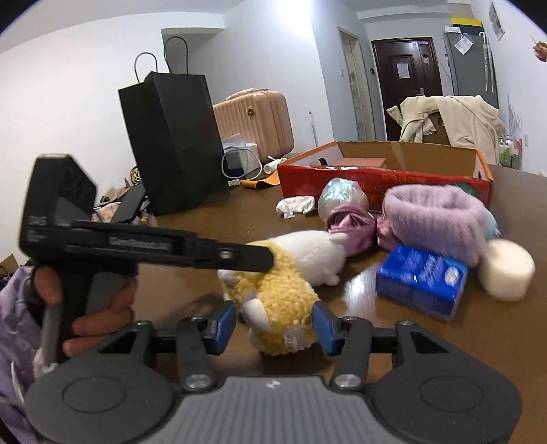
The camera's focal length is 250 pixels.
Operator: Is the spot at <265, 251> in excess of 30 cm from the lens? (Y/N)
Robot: N
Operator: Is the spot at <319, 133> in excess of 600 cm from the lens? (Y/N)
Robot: N
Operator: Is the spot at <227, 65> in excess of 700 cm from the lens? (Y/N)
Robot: N
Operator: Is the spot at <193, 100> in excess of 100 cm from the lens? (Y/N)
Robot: N
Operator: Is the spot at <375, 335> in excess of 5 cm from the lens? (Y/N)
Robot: Y
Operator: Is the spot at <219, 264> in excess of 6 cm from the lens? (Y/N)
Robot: Y
